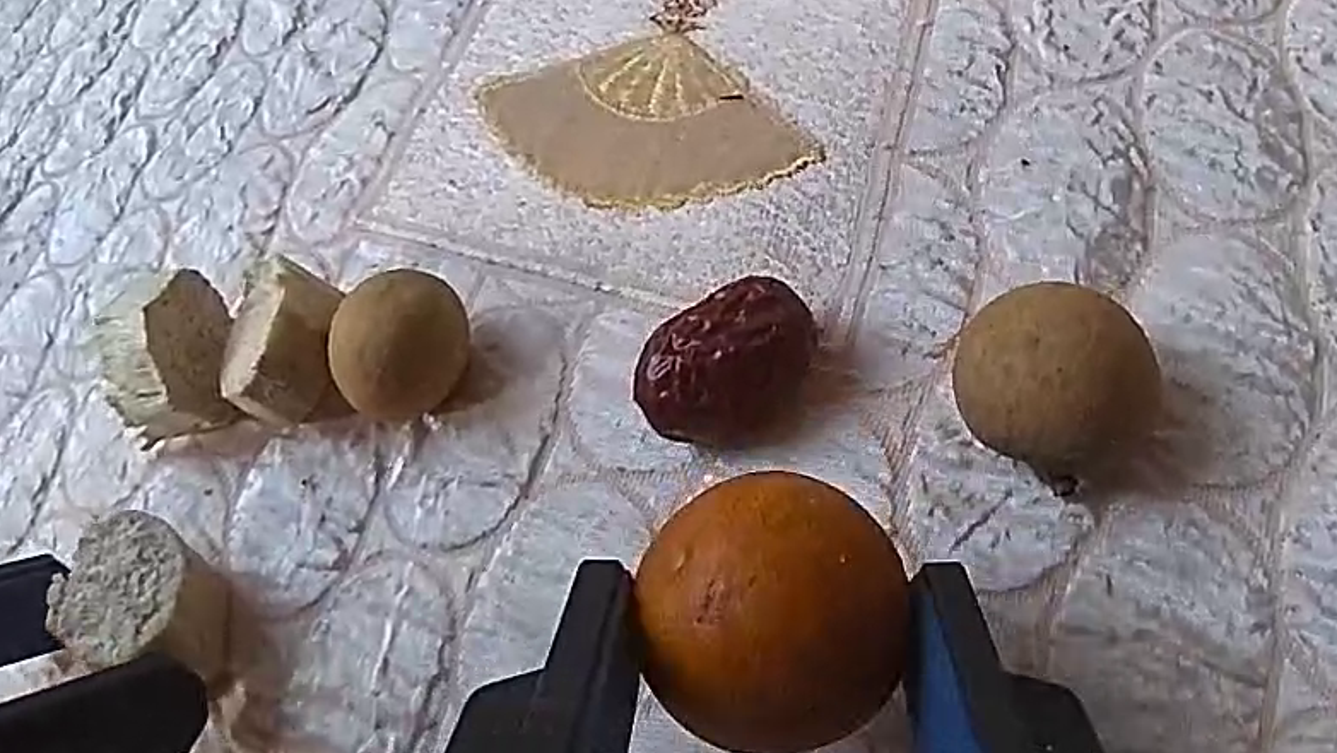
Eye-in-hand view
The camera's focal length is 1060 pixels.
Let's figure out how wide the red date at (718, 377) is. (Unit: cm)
2.9 cm
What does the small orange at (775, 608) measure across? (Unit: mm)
Somewhere near 29 mm.
